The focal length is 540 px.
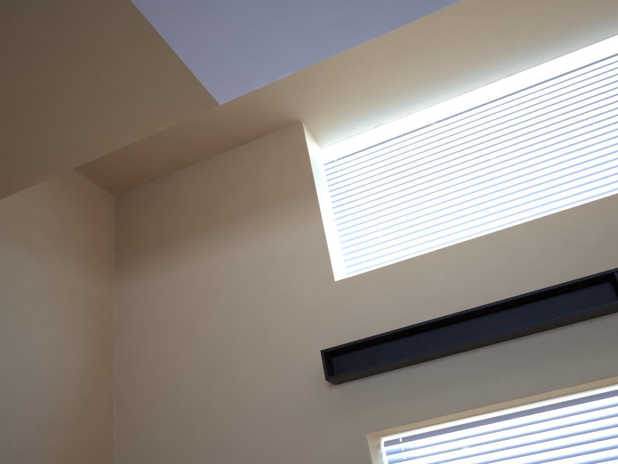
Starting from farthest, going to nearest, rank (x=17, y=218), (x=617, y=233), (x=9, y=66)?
1. (x=17, y=218)
2. (x=617, y=233)
3. (x=9, y=66)

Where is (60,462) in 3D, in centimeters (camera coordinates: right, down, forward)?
(-176, 153, 380)

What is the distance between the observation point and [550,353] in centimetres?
339

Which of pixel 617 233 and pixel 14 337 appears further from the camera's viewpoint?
pixel 14 337

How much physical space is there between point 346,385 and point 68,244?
2646 millimetres

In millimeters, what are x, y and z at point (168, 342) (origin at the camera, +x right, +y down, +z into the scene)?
(-1191, 812, 4522)

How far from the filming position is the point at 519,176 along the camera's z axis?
429 centimetres

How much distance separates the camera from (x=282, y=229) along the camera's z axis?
14.8 feet

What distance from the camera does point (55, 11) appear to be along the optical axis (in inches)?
90.7

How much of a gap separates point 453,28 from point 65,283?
12.3 ft

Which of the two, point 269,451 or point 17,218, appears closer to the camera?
point 269,451

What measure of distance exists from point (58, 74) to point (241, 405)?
2.60 m

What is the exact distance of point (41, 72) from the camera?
101 inches

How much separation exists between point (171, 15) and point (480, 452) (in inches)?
129

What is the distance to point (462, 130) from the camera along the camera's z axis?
4636mm

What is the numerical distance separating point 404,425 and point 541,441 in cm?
90

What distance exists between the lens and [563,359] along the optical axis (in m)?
3.35

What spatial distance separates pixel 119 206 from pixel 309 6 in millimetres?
3508

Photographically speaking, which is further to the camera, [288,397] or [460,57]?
[460,57]

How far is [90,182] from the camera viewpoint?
515cm

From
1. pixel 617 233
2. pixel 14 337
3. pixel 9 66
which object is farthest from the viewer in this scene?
pixel 14 337

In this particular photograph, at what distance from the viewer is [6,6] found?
7.38 ft

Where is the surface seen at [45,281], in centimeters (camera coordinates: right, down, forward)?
(-207, 28, 420)
